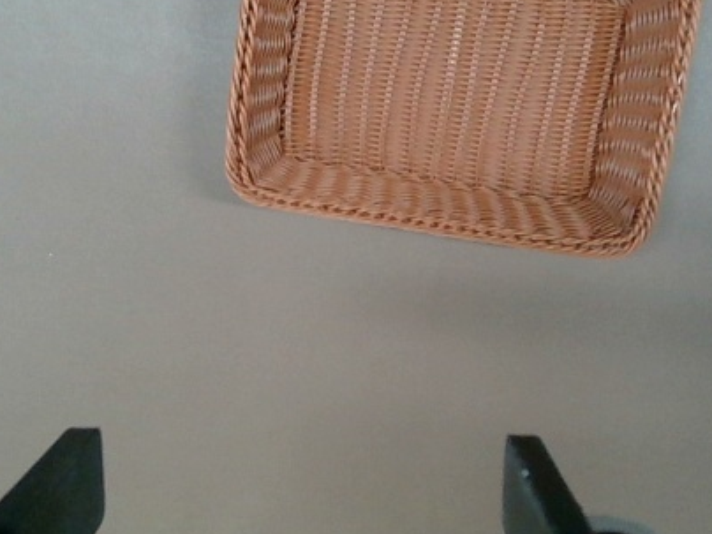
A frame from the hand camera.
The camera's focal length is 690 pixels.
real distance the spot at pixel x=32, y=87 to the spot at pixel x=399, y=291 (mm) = 366
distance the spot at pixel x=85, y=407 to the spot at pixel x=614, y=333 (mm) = 494
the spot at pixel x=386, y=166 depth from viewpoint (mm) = 591
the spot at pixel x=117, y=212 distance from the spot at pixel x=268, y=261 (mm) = 141
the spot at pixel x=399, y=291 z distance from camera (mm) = 621
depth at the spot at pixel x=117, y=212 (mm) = 599
